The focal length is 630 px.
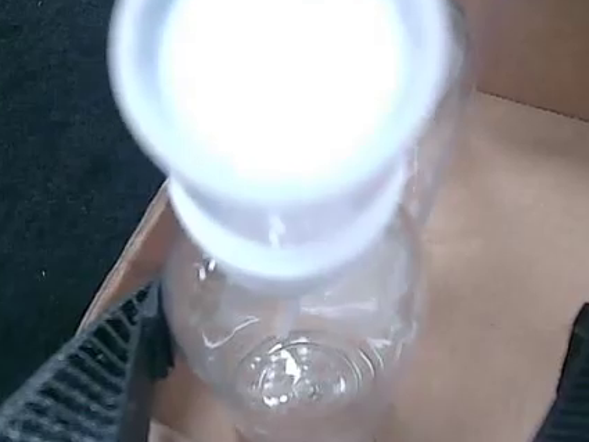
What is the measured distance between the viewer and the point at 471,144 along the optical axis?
8.04 inches

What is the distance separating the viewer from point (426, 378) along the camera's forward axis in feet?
0.566

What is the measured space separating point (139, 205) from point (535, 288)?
122 mm

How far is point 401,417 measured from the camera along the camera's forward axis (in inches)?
6.61

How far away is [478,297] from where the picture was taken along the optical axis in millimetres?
183

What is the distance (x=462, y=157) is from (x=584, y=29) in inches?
1.89

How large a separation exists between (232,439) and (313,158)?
112 millimetres

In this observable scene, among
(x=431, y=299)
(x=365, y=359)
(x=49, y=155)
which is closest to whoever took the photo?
(x=365, y=359)

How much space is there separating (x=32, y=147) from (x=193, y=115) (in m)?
0.166

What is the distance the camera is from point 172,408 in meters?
0.163

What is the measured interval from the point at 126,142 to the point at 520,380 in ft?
0.467

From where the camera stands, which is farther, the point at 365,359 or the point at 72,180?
the point at 72,180

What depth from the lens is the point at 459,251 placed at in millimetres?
189

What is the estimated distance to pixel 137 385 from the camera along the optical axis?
0.345ft

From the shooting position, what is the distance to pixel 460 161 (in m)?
0.202

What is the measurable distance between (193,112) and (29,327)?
0.142 metres

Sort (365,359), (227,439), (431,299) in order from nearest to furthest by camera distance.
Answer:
(365,359)
(227,439)
(431,299)

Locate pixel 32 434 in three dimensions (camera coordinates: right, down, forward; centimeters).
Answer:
(-3.8, 3.1, 8.9)

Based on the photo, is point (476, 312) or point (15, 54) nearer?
point (476, 312)

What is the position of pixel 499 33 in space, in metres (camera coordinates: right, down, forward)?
(0.060, -0.055, 0.190)

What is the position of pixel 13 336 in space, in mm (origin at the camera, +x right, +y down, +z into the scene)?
(-84, 35, 184)

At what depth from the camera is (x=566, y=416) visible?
0.095m
